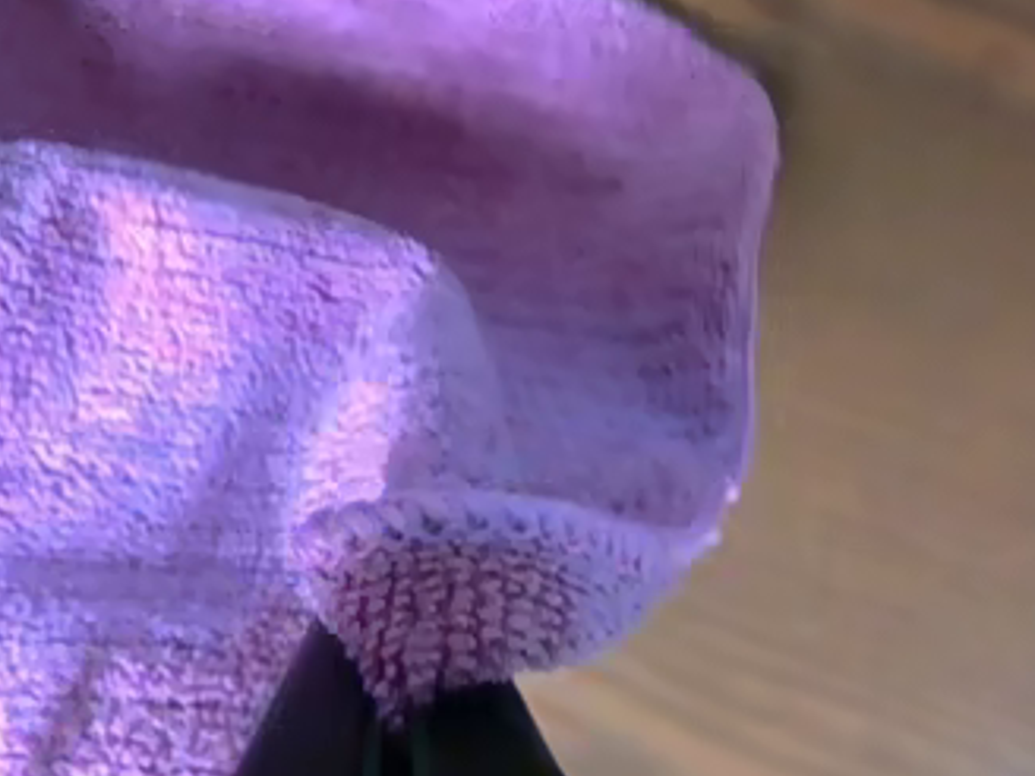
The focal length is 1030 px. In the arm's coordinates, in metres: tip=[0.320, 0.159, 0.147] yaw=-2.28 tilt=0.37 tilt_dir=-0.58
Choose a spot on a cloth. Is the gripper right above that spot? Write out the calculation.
Cloth: at (159, 130)
Where the gripper would land: (413, 394)
Offset right in the image ≈ -0.061 m
Offset up in the image ≈ 0.064 m
Image right, in the arm's axes = (cos(yaw), sin(yaw)) = (cos(-2.28), sin(-2.28)) = (-0.651, -0.759)
Image up, in the arm's axes = (-sin(yaw), cos(yaw)) = (0.759, -0.651)
Move = offset right × image right + offset up × image up = -0.061 × (-0.651, -0.759) + 0.064 × (0.759, -0.651) = (0.088, 0.005) m
Goal = tip + move = (0.320, 0.159) + (0.088, 0.005) = (0.408, 0.164) m
Length of the move = √(0.088² + 0.005²) = 0.088 m
Lined up (within 0.02 m)? 0.088 ≥ 0.02, so no
